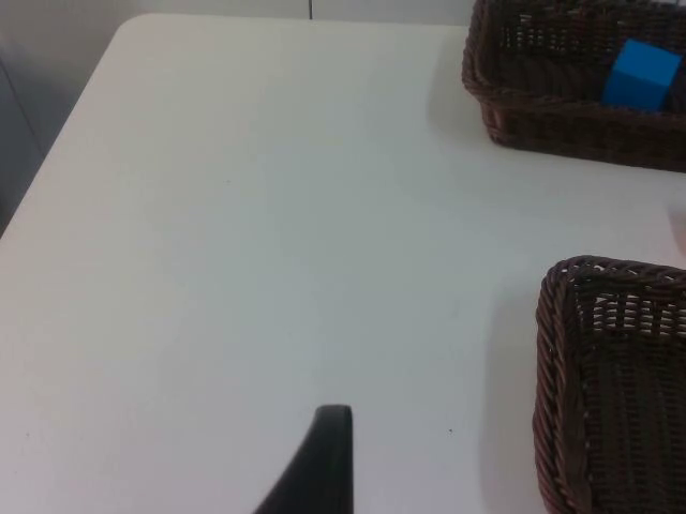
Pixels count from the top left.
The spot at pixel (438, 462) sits 16.2 in from the camera.
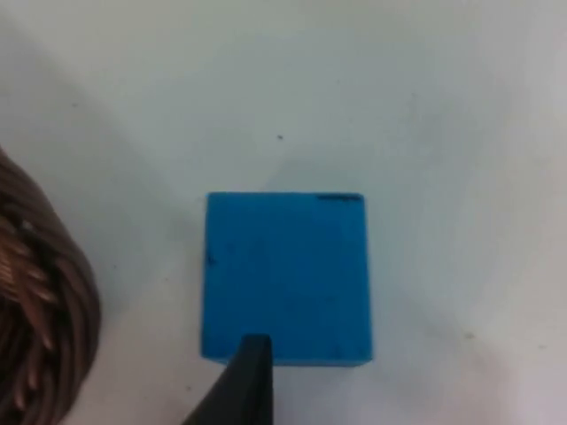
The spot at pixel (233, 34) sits 9.4 in from the camera.
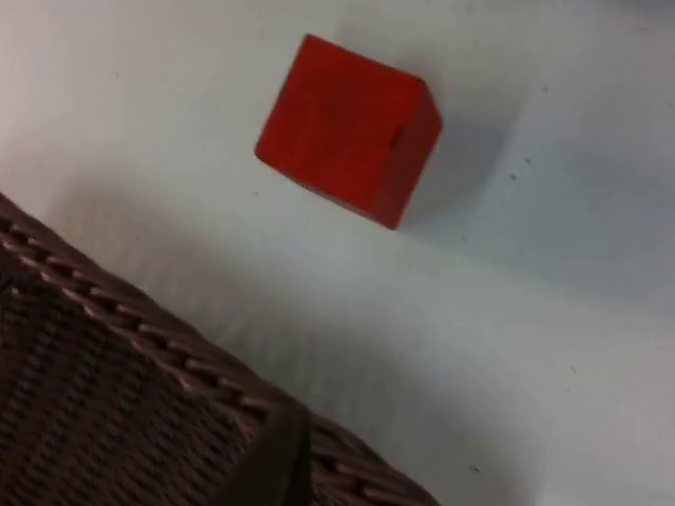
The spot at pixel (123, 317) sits 8.9 in from the camera.
